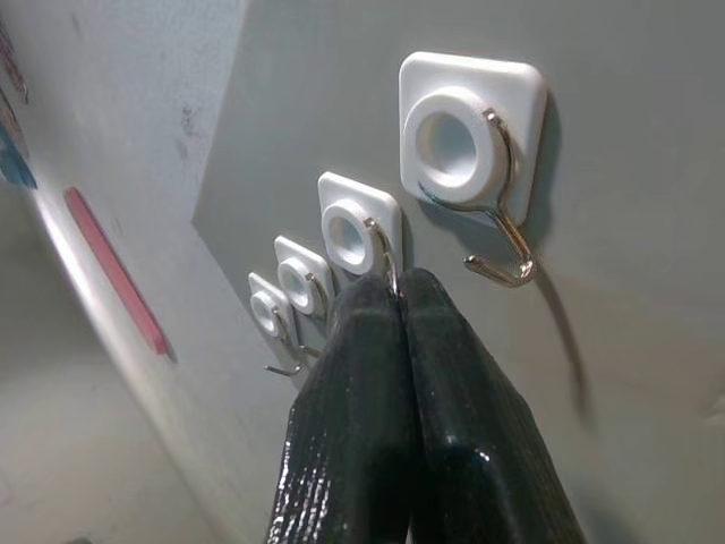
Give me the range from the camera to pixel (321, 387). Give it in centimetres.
Roughly 6.4 cm from the viewpoint.

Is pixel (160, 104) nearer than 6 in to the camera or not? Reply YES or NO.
NO

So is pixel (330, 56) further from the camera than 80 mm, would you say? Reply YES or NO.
YES

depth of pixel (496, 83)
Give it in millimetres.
That's 110 mm.

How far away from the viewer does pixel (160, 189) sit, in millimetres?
376 mm from the camera.

